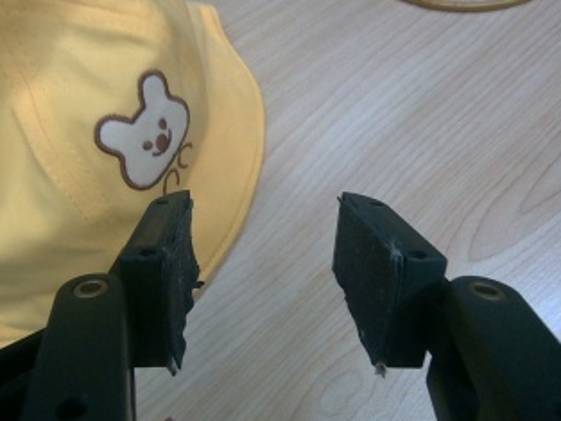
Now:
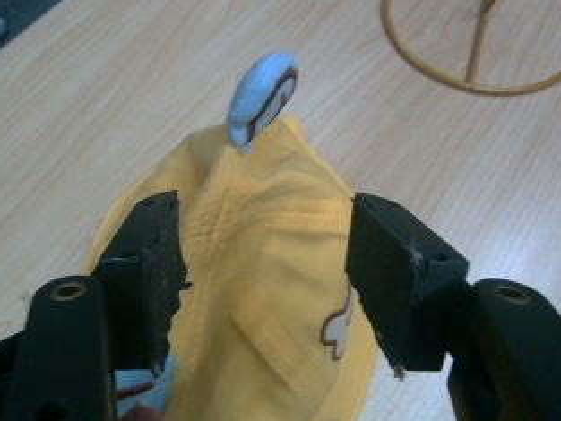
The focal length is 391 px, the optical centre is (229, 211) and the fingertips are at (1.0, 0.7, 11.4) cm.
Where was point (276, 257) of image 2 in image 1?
[70, 53]
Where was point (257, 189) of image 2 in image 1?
out of view
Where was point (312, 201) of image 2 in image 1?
out of view
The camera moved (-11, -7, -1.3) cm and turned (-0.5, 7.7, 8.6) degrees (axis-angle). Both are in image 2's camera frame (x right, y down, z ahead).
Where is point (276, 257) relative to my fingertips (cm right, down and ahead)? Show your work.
In image 1: (70, 53)
Lens distortion: small
Without the rotation = (70, 53) rotated by (0.5, -7.7, -8.6) degrees = (-20, 69)
Parallax in x = -20 - 276 = -296 px
Pixels from centre = -20 - 229 = -249 px
Depth = (focal length * move right - pixels from centre * move ahead) / parallax = (391 * (-11) - (-249) * (-1.3)) / (-296) = (-4301 - 323.7) / (-296) = -4624.7 / (-296) = 15.6 cm
Right of the camera = (x - centre x) * depth / focal length = (276 - 229) * 15.6 / 391 = 1.9 cm
Down from the camera = (y - centre y) * depth / focal length = (257 - 211) * 15.6 / 391 = 1.8 cm
Offset = (right, down, depth) - fingertips = (1.9, 1.8, 15.6) - (1.0, 0.7, 11.4) = (0.9, 1.1, 4.2) cm
If I closed now, would that point be between the fingertips? no
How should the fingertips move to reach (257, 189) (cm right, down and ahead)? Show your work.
In image 1: out of view, so can't triangulate
Depth ≈ 15.4 cm
Right of the camera = (x - centre x) * depth / focal length = (257 - 229) * 15.4 / 391 = 1.1 cm
Down from the camera = (y - centre y) * depth / focal length = (189 - 211) * 15.4 / 391 = -0.9 cm
Offset = (right, down, depth) - fingertips = (1.1, -0.9, 15.4) - (1.0, 0.7, 11.4) = (0.1, -1.6, 4.0) cm
If I closed now, would that point be between the fingertips? no
